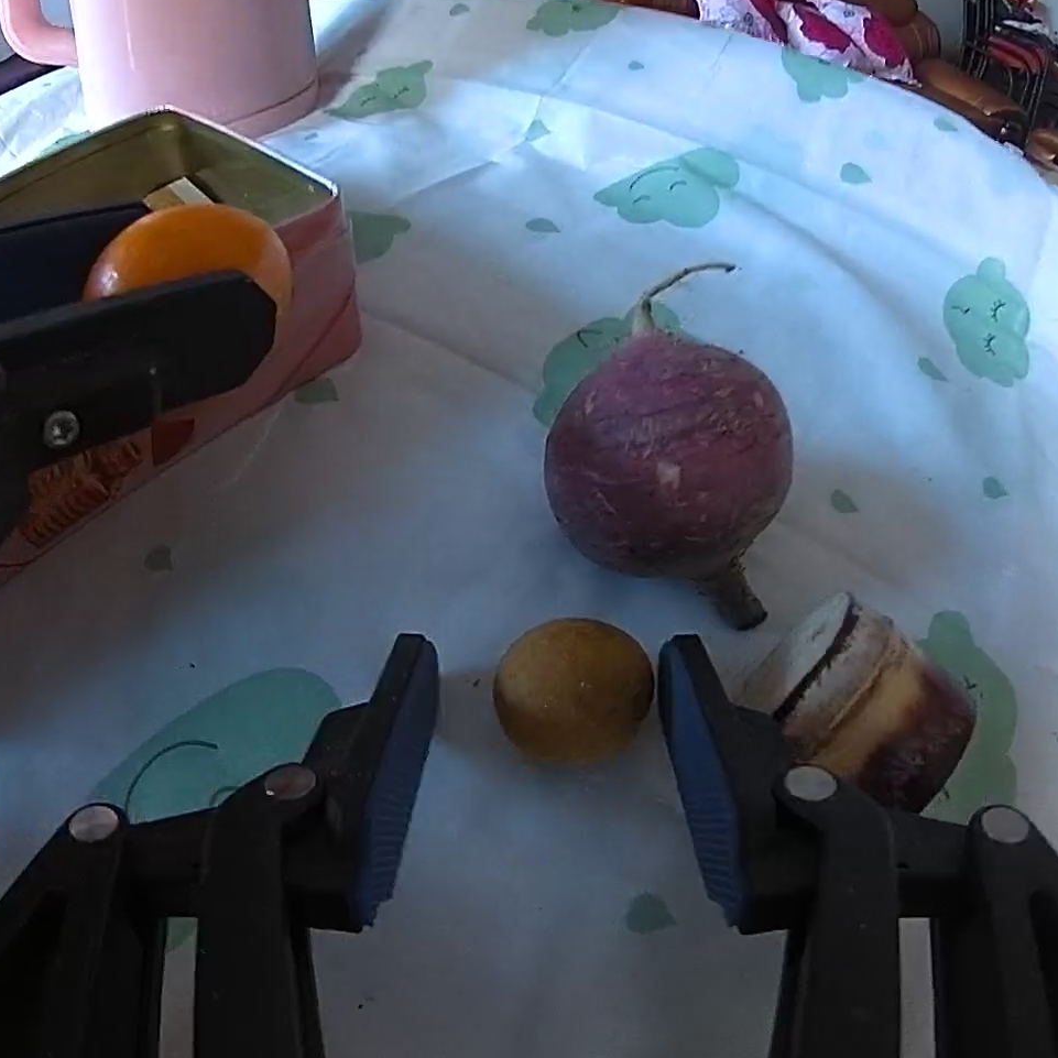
Before the grasp: does the small brown fruit fit within a 1.2 cm grip aperture? (Y/N) -> N.
Camera distance of the purple radish, in centimeters? -> 11.4
What's the distance from my viewpoint to the small brown fruit, in centimeters? -> 10.6
